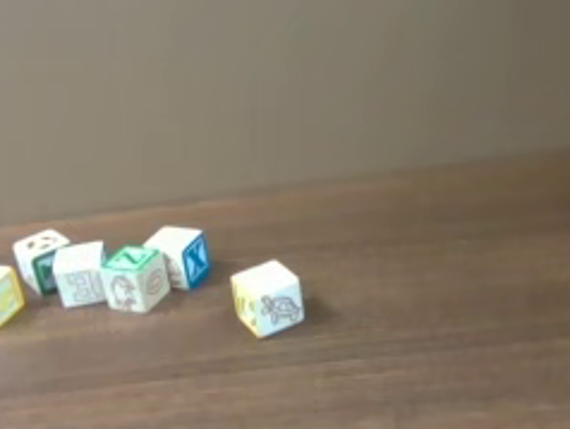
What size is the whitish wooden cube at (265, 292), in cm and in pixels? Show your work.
Actual span ≈ 4.0 cm
Endpoints: (256, 266), (280, 331)
Span in the image = √((280 − 256)² + (331 − 266)²) = 69 px
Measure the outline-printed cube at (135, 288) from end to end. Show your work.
Actual span ≈ 4.1 cm
Endpoints: (135, 248), (135, 312)
Span in the image = 312 − 248 = 64 px
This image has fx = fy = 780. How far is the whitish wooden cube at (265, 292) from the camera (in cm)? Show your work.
Depth = focal length × actual span / span in the image = 780 × 4.0 / 69 = 45.2 cm
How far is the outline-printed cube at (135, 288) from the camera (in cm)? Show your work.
Depth = focal length × actual span / span in the image = 780 × 4.1 / 64 = 50.0 cm
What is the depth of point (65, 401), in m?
0.417
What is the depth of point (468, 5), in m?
0.592
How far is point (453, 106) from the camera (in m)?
0.626
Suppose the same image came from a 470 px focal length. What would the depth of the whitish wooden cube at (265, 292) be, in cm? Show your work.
Depth = focal length × actual span / span in the image = 470 × 4.0 / 69 = 27.2 cm
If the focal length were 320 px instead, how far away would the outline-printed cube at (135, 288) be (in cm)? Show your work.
Depth = focal length × actual span / span in the image = 320 × 4.1 / 64 = 20.5 cm
